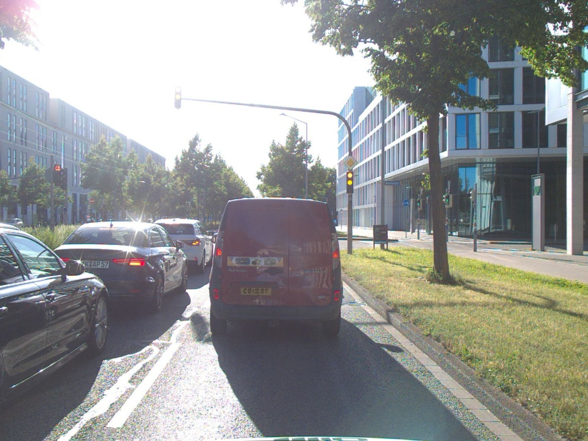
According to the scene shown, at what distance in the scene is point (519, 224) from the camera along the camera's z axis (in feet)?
174

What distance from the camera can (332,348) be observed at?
715cm

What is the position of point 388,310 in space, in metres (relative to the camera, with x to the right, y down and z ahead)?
(1.53, 1.39, 9.70)

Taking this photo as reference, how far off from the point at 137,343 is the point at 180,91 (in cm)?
1715

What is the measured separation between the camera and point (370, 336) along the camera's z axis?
316 inches

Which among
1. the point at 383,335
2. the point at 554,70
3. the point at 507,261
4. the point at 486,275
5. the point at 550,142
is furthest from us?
the point at 550,142

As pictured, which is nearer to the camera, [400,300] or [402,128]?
[400,300]

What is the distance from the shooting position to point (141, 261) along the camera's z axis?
29.6ft

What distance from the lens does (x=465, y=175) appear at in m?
54.0

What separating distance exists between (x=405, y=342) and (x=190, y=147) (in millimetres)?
63142

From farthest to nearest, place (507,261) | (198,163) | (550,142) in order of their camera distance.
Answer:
(198,163), (550,142), (507,261)

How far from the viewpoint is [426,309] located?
30.5 feet

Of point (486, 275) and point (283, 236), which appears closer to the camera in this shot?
point (283, 236)

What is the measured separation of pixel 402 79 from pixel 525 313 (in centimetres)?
624

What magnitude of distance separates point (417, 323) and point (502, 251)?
2446cm

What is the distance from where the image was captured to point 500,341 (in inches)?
271

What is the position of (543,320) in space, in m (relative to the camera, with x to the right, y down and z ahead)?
(3.52, 1.34, 8.42)

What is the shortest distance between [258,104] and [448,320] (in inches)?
659

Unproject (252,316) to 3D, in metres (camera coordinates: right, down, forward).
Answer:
(-0.52, 1.15, 7.42)

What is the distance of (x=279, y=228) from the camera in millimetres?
7460

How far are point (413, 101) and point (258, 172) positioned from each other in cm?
5592

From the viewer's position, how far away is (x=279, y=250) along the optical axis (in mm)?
7447
